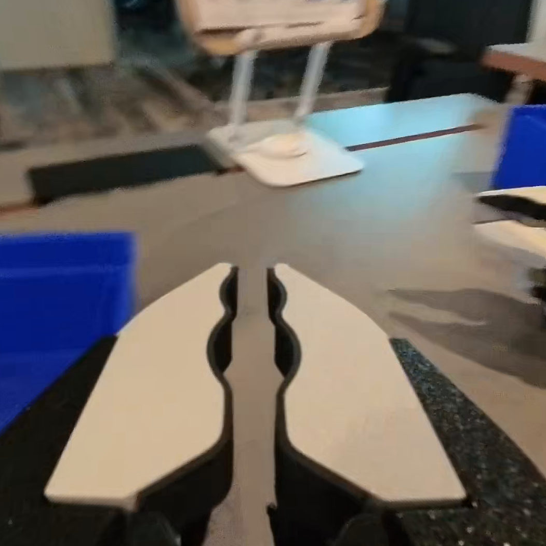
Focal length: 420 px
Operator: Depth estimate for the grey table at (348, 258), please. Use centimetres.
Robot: 45.8
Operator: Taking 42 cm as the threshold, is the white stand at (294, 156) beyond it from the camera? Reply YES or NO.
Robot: YES.
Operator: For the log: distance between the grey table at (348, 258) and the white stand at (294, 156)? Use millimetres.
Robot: 252
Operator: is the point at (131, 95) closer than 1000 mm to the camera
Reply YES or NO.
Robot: NO.
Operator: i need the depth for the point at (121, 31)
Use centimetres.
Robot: 406.9
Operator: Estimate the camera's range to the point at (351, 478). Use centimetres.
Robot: 6.5
